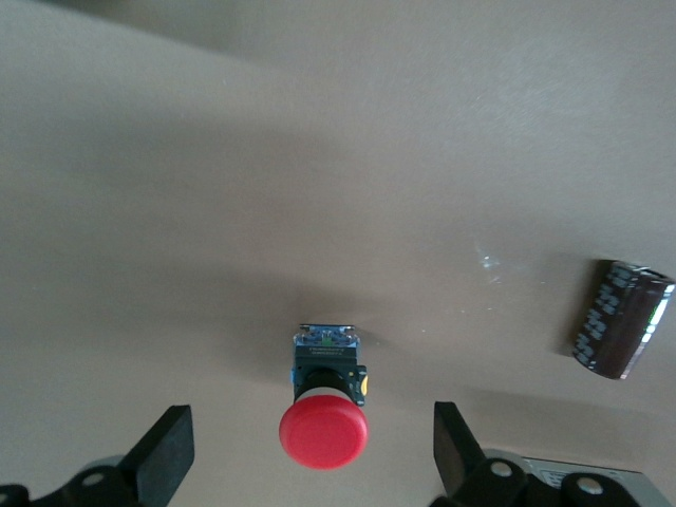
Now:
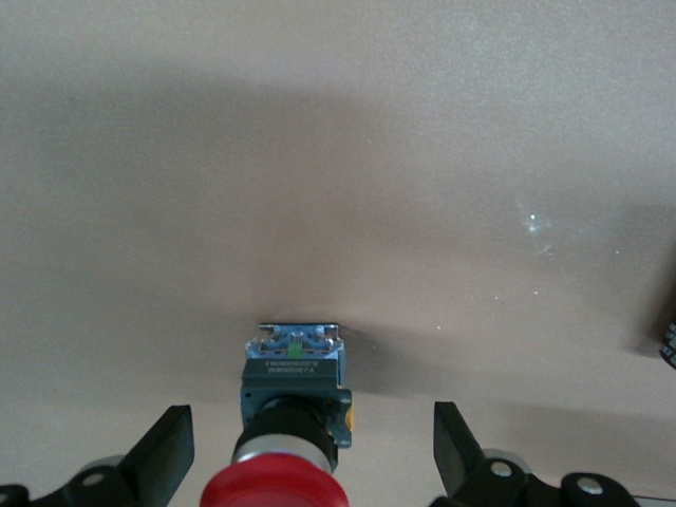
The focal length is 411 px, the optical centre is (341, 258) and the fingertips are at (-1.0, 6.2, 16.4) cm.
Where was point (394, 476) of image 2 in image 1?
[388, 443]
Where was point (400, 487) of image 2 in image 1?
[394, 450]
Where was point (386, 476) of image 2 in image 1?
[382, 443]
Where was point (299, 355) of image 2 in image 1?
[330, 344]
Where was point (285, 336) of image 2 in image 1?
[318, 333]
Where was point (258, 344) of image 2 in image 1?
[300, 337]
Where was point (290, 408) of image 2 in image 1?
[327, 375]
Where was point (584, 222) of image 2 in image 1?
[521, 262]
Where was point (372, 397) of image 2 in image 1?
[376, 380]
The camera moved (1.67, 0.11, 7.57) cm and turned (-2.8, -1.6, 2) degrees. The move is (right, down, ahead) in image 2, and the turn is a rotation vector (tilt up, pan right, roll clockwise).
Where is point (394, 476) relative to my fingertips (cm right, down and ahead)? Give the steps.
Same point in image 1: (388, 443)
Lens distortion: small
Without the rotation = (388, 443) rotated by (2.8, 1.6, -2) degrees = (405, 418)
Parallax in y = 418 - 476 = -58 px
Pixels from centre = 418 - 258 = 160 px
Depth = (focal length · move down - pixels from centre · move ahead) / parallax = (411 · 0.11 - 160 · 7.57) / (-58) = (45.21 - 1211.2) / (-58) = -1165.99 / (-58) = 20.1 cm
Right of the camera ≈ 2.6 cm
Down from the camera ≈ 10.9 cm
From the fingertips = (right, down, depth) - fingertips = (2.6, 10.9, 20.1) - (-1.0, 6.2, 16.4) = (3.6, 4.7, 3.7) cm
Between the fingers? no
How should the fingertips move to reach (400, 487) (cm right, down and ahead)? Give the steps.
Same point in image 1: (394, 450)
Lens distortion: small
Without the rotation = (394, 450) rotated by (2.8, 1.6, -2) degrees = (411, 425)
Parallax in y = 425 - 487 = -62 px
Pixels from centre = 425 - 258 = 167 px
Depth = (focal length · move down - pixels from centre · move ahead) / parallax = (411 · 0.11 - 167 · 7.57) / (-62) = (45.21 - 1264.19) / (-62) = -1218.98 / (-62) = 19.7 cm
Right of the camera ≈ 2.9 cm
Down from the camera ≈ 11.1 cm
From the fingertips = (right, down, depth) - fingertips = (2.9, 11.1, 19.7) - (-1.0, 6.2, 16.4) = (3.9, 4.9, 3.3) cm
Between the fingers? no
